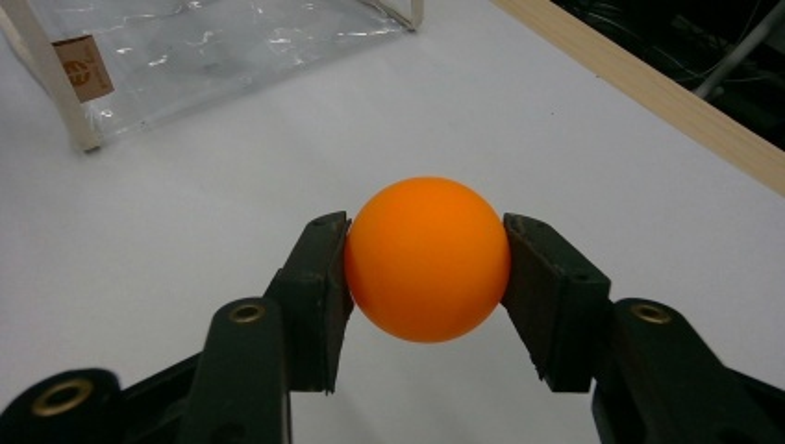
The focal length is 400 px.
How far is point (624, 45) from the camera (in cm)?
148.9
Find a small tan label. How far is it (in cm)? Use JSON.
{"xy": [80, 60], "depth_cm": 19.2}
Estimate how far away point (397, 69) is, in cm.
29.8
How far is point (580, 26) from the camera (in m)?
0.402
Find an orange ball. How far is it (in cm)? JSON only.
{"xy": [426, 254], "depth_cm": 7.5}
